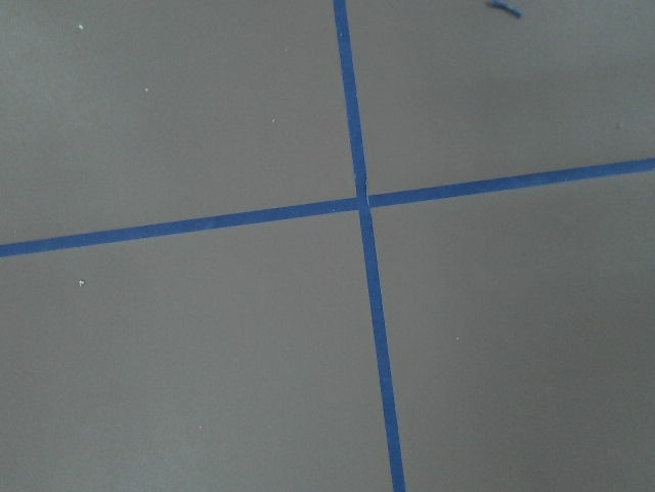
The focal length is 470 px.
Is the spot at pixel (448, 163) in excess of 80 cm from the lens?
No.
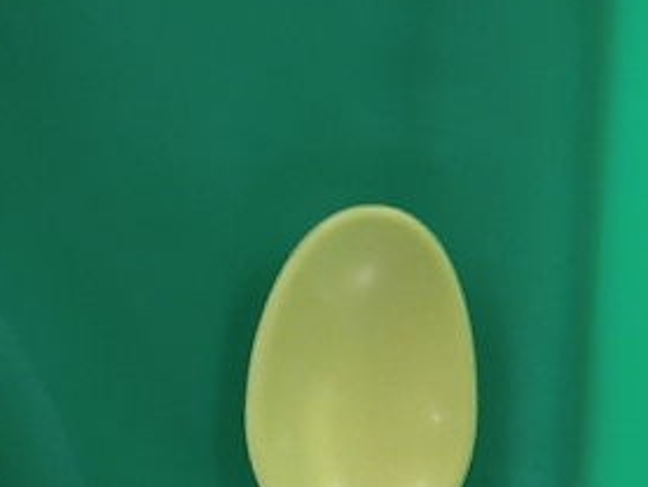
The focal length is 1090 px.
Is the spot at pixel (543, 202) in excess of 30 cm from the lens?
No.
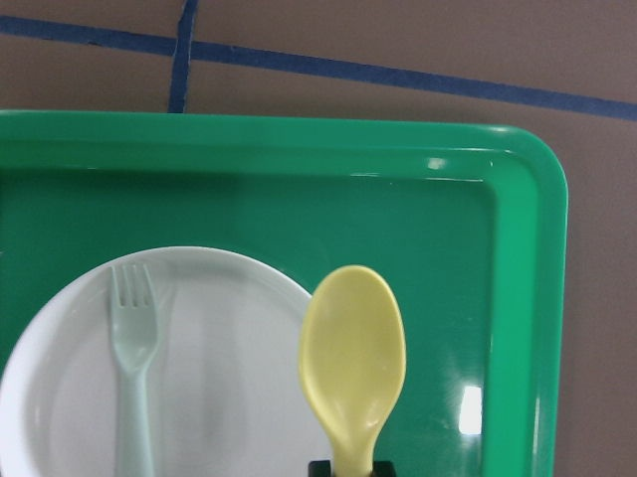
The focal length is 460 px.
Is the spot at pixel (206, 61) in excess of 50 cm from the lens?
No.
